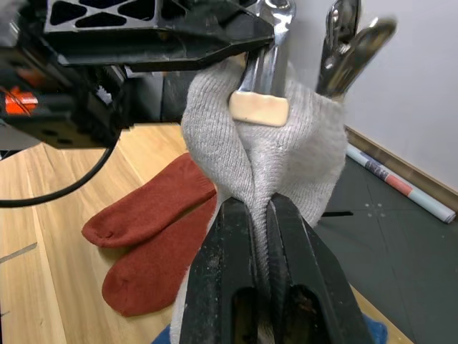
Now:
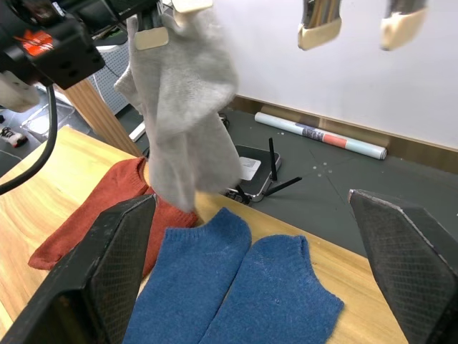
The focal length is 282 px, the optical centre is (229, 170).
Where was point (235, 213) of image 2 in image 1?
hidden
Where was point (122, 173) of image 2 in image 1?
[191, 166]
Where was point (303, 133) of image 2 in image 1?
[366, 165]
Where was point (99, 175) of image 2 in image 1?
[166, 159]
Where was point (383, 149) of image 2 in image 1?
[452, 212]
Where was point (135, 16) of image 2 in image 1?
moved
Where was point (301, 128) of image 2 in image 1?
[366, 159]
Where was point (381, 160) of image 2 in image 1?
[444, 224]
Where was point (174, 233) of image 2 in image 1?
hidden
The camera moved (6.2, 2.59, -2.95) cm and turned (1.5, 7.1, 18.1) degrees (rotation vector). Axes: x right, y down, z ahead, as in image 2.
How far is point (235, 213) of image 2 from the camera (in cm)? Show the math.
Same point in image 1: hidden, so can't triangulate
Depth: about 33.6 cm
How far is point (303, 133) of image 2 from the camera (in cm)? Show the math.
Same point in image 1: (366, 165)
Lens distortion: small
With the camera's turn undone = (366, 165) rotated by (-1.5, -7.1, -18.1) degrees = (319, 137)
Disparity in x = 319 - 303 = 16 px
Pixels from centre = 319 - 229 = 90 px
Depth = (focal length * move right - pixels from centre * move ahead) / disparity = (282 * 6.2 - 90 * (-2.95)) / 16 = (1748.4 - (-265.5)) / 16 = 2013.9 / 16 = 125.9 cm
